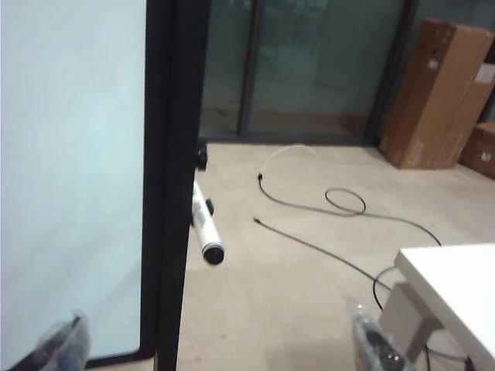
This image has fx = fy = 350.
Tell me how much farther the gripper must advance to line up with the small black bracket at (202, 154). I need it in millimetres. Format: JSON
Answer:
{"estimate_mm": 177}
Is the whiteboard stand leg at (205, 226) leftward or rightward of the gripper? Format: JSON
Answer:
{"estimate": "left"}
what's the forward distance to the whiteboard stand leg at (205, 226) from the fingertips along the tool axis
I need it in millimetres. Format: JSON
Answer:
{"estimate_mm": 147}
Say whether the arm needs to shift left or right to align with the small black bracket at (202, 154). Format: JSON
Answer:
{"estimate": "left"}
